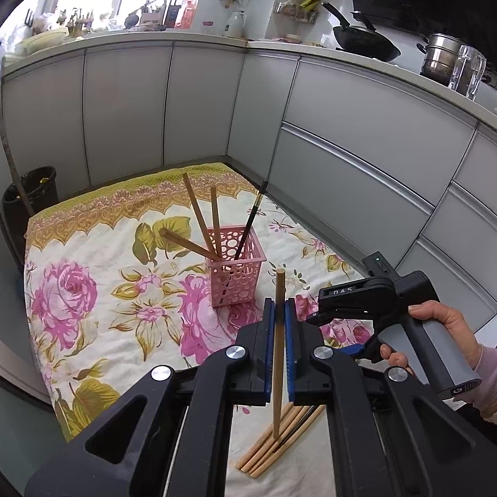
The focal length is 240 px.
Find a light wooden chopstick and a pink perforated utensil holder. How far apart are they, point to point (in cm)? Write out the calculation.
Light wooden chopstick: pixel (312, 418), depth ≈ 24.7 cm
Pink perforated utensil holder: pixel (233, 278), depth ≈ 31.6 cm
Gap in the image plane ≈ 20.6 cm
Depth gap = 31.6 − 24.7 = 6.9 cm
Straight-line distance = √(gap in the image plane² + depth gap²) = √(20.6² + 6.9²) = 21.7 cm
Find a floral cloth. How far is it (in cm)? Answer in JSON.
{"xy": [118, 301], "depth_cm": 30.1}
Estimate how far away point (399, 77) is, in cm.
53.5
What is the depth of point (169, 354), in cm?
27.2
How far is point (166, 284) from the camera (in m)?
0.352
